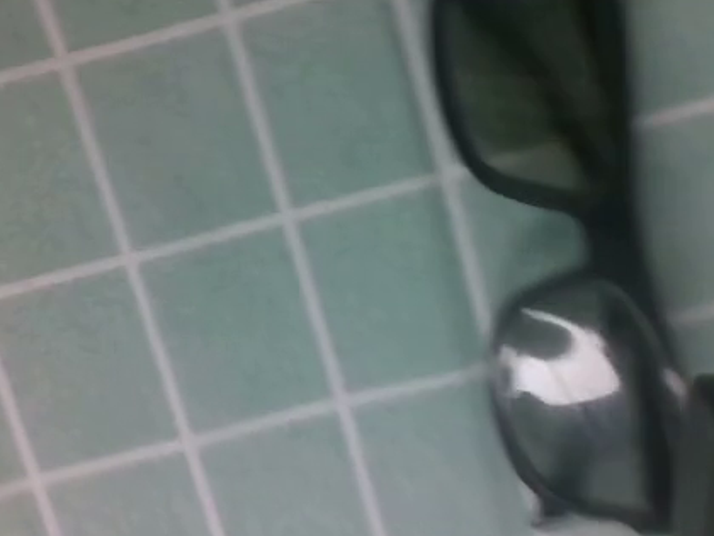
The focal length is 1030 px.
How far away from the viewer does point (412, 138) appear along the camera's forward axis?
9.90 inches

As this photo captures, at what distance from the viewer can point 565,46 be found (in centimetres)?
23.7

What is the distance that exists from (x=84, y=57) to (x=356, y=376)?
0.102 m

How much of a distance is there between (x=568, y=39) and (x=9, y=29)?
0.131m

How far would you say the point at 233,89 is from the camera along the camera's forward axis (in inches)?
9.82

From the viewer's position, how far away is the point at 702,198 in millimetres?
254

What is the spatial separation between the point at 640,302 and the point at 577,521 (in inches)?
2.44

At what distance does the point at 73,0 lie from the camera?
9.66 inches

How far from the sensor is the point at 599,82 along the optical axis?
239 millimetres

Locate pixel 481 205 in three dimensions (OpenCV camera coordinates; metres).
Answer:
(0.031, -0.016, 0.255)

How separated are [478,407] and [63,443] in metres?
0.107

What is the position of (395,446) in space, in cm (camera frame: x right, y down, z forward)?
(1.0, 4.6, 26.7)

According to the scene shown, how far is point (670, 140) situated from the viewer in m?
0.252

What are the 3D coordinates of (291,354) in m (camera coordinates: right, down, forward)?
(-0.017, 0.022, 0.262)

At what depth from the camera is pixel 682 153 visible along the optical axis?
0.253m

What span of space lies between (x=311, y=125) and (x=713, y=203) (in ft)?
0.331

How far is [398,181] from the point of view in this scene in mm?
253

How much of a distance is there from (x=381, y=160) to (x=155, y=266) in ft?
0.203
